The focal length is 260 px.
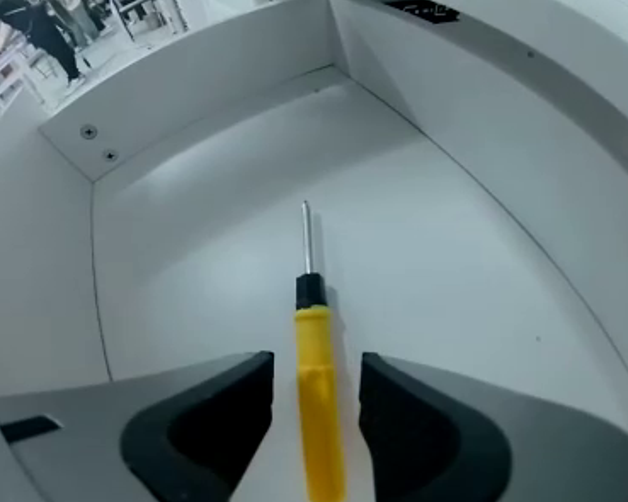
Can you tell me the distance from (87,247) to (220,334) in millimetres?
151

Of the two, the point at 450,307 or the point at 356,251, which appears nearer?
the point at 450,307

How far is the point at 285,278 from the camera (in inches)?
6.16

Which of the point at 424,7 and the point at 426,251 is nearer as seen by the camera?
the point at 426,251

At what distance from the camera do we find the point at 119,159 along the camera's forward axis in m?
0.219

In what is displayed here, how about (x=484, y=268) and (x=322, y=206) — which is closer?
(x=484, y=268)

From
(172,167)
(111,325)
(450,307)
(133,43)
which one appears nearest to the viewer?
(450,307)

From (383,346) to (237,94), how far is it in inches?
10.32

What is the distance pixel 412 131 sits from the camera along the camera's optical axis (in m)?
0.193

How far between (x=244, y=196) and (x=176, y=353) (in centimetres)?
11.7

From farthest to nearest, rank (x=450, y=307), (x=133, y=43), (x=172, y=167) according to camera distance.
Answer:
(x=133, y=43)
(x=172, y=167)
(x=450, y=307)

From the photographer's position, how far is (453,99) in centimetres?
14.3

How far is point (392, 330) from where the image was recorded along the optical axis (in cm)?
13.5

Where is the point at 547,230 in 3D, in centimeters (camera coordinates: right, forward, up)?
(14.7, 12.7, 1.1)

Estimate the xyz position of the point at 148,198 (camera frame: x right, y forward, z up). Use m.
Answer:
(-0.145, 0.200, 0.044)

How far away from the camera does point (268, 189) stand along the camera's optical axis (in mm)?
186

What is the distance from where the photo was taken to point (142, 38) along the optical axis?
7.381 feet

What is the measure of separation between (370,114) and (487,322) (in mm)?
189

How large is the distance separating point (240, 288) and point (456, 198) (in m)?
0.158

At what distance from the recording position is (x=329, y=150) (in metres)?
0.194

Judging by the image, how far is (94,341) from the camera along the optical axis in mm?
145

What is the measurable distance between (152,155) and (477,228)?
290mm

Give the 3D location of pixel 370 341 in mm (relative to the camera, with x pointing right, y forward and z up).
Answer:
(30, 135, -50)
